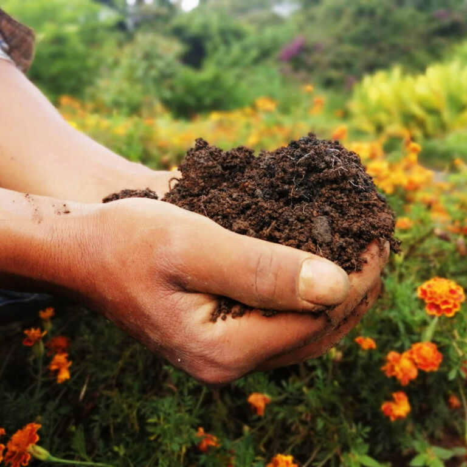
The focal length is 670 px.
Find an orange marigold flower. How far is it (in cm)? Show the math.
Location: (441, 296)
Endpoints: (416, 289), (463, 301)
Span in pixels = √((463 - 416)² + (301 - 289)²) = 49 px
Actual span ≈ 4.4 cm
Distance from the camera = focal length × actual span / span in pixels = 670 × 4.4 / 49 = 60.2 cm
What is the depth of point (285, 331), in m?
0.475
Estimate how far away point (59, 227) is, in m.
0.501
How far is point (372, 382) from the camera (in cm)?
67.4
